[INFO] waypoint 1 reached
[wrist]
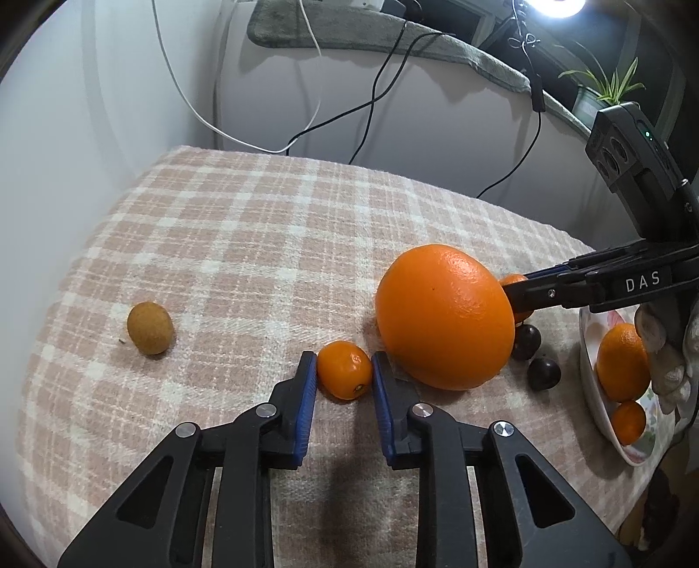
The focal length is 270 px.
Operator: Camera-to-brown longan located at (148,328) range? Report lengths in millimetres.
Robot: 100 millimetres.
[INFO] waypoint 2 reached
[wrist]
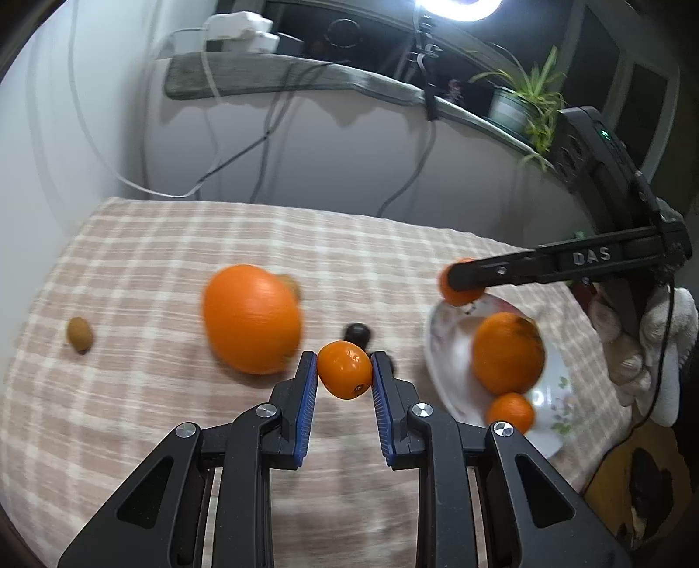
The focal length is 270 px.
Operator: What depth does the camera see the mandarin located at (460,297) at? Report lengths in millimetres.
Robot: 171 millimetres.
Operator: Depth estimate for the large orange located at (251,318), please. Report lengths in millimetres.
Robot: 143 millimetres.
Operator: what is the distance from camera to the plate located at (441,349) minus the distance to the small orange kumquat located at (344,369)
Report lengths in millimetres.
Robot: 94 millimetres.
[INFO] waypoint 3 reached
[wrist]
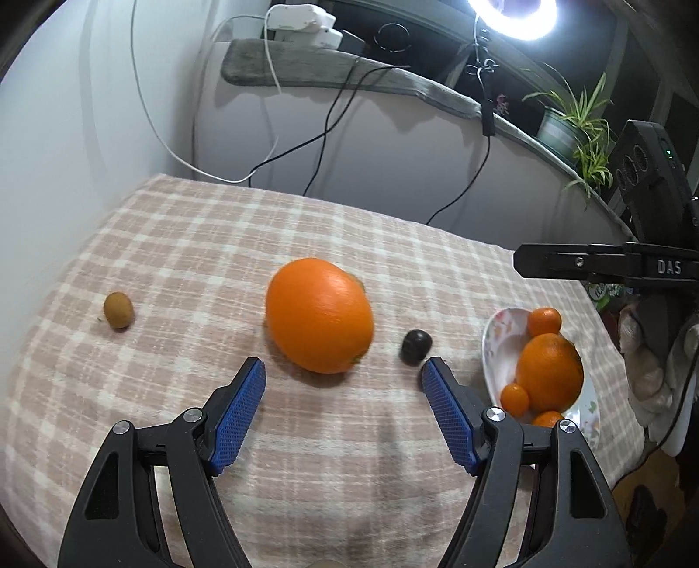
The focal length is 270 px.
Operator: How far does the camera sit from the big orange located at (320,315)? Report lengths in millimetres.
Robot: 143 millimetres.
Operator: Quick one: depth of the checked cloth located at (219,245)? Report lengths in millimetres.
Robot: 224 millimetres.
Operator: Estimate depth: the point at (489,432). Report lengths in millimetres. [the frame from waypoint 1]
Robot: 66 millimetres.
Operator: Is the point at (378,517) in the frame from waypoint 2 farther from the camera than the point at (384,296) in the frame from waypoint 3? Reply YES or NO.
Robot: NO.
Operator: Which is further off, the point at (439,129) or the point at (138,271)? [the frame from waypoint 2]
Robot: The point at (439,129).
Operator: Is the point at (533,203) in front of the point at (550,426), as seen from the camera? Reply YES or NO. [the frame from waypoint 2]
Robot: NO.
